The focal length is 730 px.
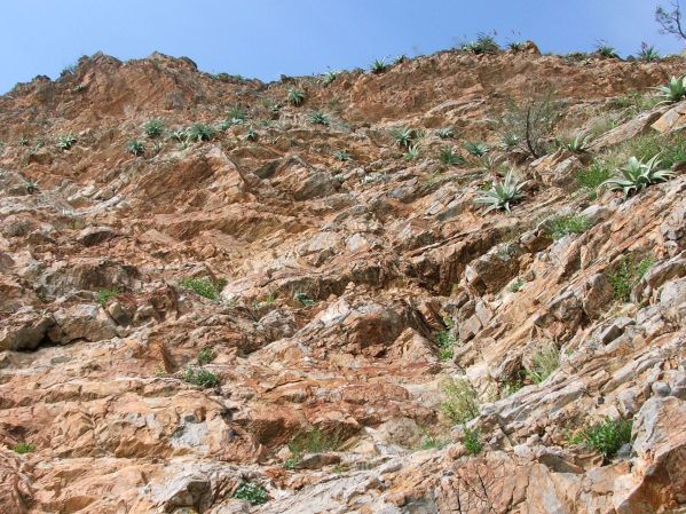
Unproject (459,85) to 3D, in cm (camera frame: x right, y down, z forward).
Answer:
(353, -520, 2225)

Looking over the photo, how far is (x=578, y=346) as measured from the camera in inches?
280

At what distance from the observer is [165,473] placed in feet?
21.4

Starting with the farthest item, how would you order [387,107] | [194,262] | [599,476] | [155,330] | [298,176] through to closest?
[387,107] > [298,176] > [194,262] > [155,330] > [599,476]

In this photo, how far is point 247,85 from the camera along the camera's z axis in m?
25.8

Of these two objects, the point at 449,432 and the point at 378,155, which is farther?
the point at 378,155

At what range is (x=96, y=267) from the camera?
11.3m

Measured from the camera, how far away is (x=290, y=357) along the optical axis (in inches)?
366

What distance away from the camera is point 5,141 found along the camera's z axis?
21.5 meters

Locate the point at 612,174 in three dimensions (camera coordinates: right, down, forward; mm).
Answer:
(4060, -1244, 11143)

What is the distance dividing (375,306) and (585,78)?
45.8 feet

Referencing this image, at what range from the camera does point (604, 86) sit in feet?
67.0

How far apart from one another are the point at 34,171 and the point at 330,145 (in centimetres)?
750

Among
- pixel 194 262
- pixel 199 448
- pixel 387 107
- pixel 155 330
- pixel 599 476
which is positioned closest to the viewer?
pixel 599 476

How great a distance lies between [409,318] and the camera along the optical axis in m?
9.95

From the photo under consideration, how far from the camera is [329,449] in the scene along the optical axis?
7.26 m

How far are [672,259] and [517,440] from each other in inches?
114

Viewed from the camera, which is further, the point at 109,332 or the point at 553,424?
the point at 109,332

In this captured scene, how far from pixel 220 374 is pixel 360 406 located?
1774 millimetres

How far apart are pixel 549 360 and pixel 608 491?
8.60ft

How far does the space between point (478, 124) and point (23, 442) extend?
48.0 ft

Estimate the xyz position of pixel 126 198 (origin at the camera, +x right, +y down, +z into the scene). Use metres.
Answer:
(-4.74, -1.28, 15.93)

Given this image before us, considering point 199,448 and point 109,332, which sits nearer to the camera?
point 199,448
